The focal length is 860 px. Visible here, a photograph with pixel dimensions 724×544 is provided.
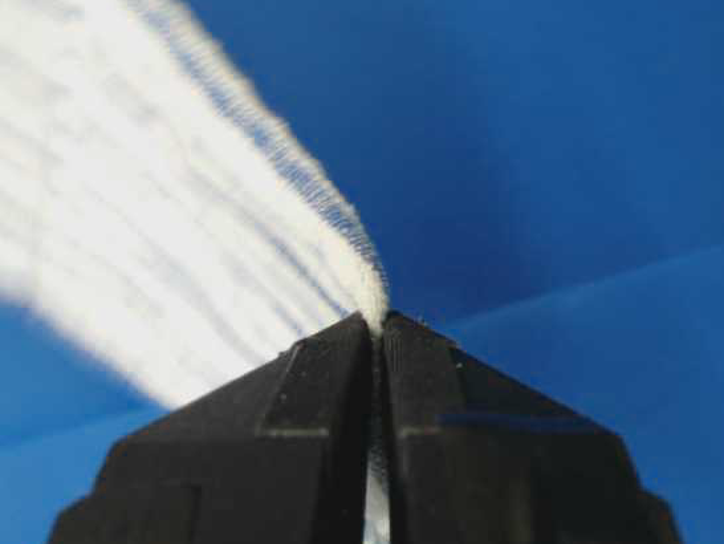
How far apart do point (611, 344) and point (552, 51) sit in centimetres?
11.9

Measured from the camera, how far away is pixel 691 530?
27.9 cm

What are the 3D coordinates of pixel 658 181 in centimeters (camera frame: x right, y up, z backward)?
(11.0, 3.4, -32.0)

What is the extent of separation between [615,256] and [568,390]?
0.053 metres

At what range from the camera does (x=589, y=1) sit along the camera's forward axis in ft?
1.136

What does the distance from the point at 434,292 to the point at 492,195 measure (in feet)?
0.143

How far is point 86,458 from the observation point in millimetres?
289

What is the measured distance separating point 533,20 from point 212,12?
12.7cm

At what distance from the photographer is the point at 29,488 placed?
287 mm

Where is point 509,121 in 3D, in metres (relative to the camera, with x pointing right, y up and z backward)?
(0.056, 0.057, -0.329)

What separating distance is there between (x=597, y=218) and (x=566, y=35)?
0.078 meters

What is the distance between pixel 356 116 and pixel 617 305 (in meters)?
0.120

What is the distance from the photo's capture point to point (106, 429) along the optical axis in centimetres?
29.3

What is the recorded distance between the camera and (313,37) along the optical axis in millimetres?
342

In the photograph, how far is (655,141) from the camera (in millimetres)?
325

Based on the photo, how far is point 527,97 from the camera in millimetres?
332

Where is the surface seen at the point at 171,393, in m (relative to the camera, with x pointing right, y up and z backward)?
(-0.063, -0.040, -0.287)

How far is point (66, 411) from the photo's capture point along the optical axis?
0.969ft
